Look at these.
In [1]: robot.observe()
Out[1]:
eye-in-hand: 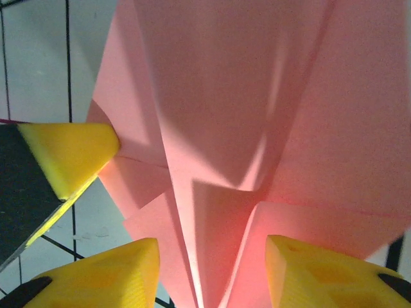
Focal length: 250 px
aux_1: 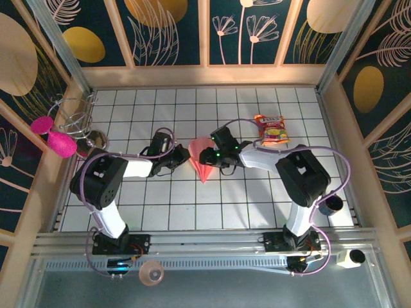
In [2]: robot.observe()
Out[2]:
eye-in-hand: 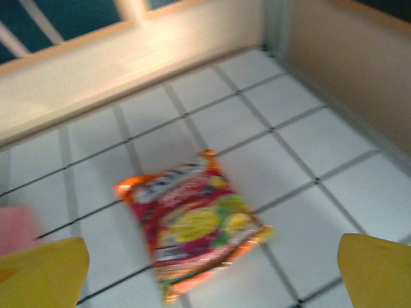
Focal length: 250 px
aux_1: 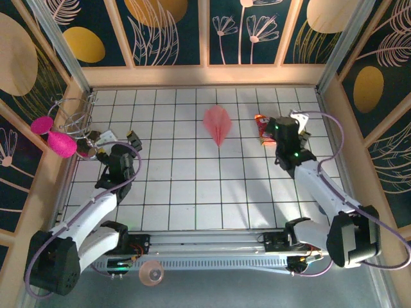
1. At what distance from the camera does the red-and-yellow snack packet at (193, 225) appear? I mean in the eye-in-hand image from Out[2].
27.1 cm
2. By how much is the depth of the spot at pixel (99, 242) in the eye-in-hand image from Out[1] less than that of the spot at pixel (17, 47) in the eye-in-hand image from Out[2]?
18.7 cm
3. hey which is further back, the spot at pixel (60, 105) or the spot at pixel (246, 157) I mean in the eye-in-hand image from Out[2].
the spot at pixel (60, 105)
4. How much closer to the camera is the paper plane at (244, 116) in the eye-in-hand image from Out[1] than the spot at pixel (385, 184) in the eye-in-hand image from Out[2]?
19.3 cm
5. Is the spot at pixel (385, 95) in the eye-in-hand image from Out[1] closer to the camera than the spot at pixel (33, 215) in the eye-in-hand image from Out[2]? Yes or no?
yes
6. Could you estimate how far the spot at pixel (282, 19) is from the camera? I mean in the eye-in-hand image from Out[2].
47.7 cm
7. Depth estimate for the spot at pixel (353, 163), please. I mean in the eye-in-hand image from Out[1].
9.5 cm
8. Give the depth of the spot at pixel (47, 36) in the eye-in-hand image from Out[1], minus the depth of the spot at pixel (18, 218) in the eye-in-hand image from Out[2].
-15.3 cm
